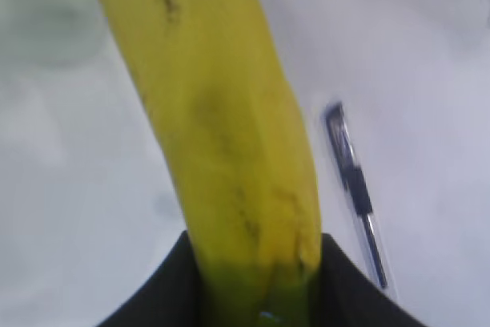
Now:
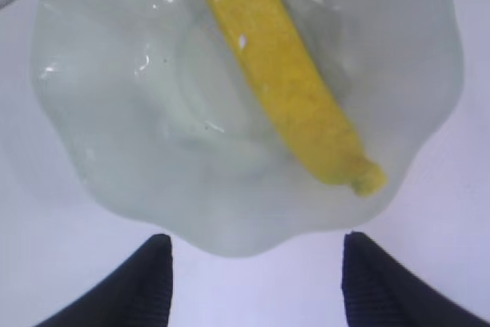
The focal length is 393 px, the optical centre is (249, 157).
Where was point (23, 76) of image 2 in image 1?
out of view
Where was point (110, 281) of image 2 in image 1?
on the gripper
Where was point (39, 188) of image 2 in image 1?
out of view
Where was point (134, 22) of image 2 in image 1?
out of view
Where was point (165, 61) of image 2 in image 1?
out of view
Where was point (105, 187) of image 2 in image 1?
out of view
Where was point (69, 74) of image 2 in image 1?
out of view
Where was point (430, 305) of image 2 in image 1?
on the gripper
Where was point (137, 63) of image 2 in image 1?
out of view
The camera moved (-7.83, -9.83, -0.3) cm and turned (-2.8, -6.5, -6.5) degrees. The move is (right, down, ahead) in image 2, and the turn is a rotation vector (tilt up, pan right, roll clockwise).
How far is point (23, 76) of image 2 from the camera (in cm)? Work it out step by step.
In image 1: out of view, so can't triangulate
Estimated depth ≈ 26.0 cm
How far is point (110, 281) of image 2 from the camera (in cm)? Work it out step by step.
In image 1: it moves with the camera, so can't triangulate
Estimated depth ≈ 8.9 cm
